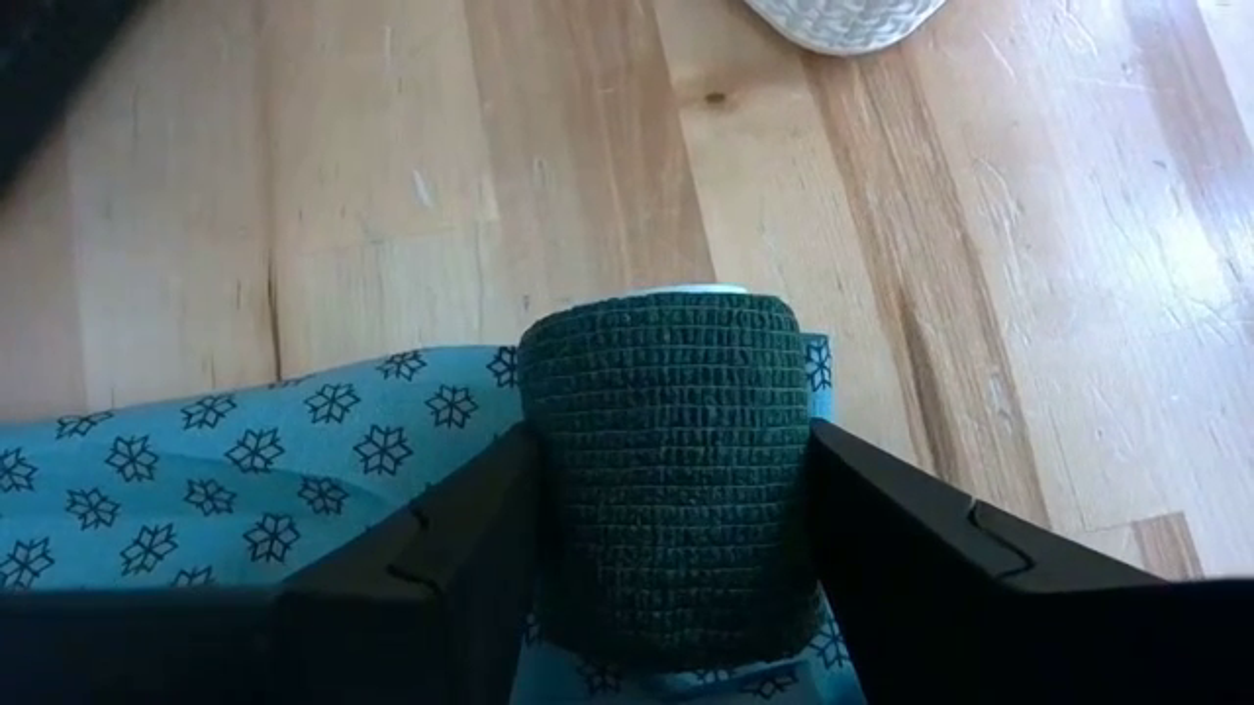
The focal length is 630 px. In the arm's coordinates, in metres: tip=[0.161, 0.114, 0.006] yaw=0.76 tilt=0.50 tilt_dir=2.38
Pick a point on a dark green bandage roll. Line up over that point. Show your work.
Dark green bandage roll: pixel (667, 470)
Where the gripper would land: (680, 459)
Error right in the image ~ -0.003 m
Error up in the image ~ -0.001 m
Image right, in the arm's axes = (cos(yaw), sin(yaw)) = (cos(0.76), sin(0.76)) = (0.725, 0.689)
Image up, in the arm's axes = (-sin(yaw), cos(yaw)) = (-0.689, 0.725)
Move = error right * image right + error up * image up = -0.003 * (0.725, 0.689) + (-0.001) * (-0.689, 0.725) = (-0.001, -0.003) m
Goal = tip + move = (0.161, 0.114) + (-0.001, -0.003) = (0.160, 0.111) m
Length of the move = sqrt((-0.001)**2 + (-0.003)**2) = 0.003 m
Lined up before the move (within 0.02 m)? 0.003 < 0.02, so yes
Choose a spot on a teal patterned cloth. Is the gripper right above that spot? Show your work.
Teal patterned cloth: pixel (218, 492)
Where the gripper would land: (680, 459)
Error right in the image ~ -0.085 m
Error up in the image ~ -0.007 m
Image right, in the arm's axes = (cos(yaw), sin(yaw)) = (cos(0.76), sin(0.76)) = (0.725, 0.689)
Image up, in the arm's axes = (-sin(yaw), cos(yaw)) = (-0.689, 0.725)
Move = error right * image right + error up * image up = -0.085 * (0.725, 0.689) + (-0.007) * (-0.689, 0.725) = (-0.057, -0.064) m
Goal = tip + move = (0.161, 0.114) + (-0.057, -0.064) = (0.104, 0.050) m
Length of the move = sqrt((-0.057)**2 + (-0.064)**2) = 0.086 m
Lined up (within 0.02 m)? 0.086 >= 0.02, so no
